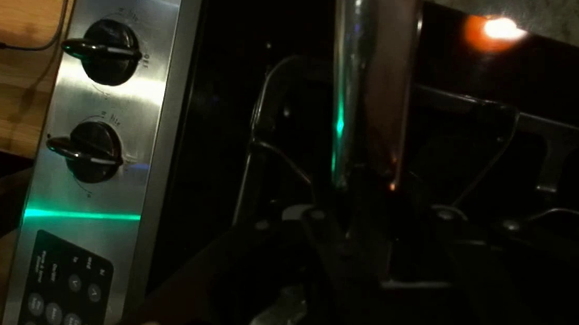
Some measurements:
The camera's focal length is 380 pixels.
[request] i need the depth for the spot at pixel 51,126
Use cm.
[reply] The camera is 30.3 cm from the spot at pixel 51,126.
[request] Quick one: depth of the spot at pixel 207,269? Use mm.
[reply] 96 mm from the camera.
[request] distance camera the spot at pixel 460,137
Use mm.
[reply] About 285 mm from the camera.
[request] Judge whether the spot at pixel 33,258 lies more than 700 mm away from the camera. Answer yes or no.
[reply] No.
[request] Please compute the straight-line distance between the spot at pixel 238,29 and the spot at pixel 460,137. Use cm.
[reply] approx 18.1 cm
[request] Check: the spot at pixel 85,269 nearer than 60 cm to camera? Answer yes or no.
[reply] Yes.
